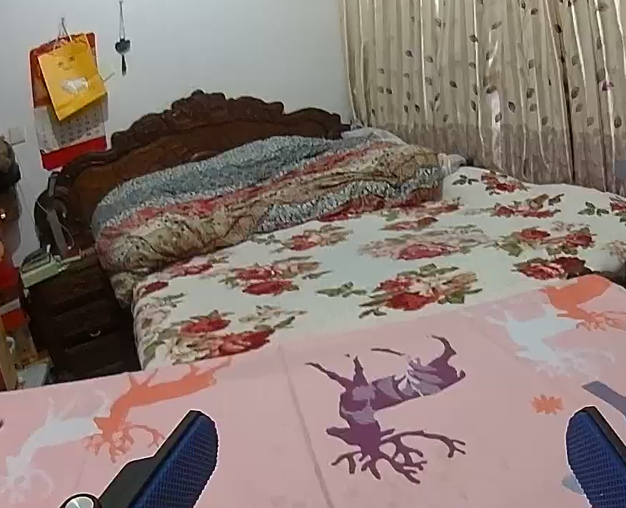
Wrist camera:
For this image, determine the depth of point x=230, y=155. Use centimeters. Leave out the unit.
224.7
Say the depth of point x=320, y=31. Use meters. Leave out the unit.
2.412
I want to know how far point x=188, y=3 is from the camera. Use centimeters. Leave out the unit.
213.2
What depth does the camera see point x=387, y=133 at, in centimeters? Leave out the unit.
229.7
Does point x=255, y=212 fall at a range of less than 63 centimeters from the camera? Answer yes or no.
No.
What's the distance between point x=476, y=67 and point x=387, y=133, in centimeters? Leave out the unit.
69.4
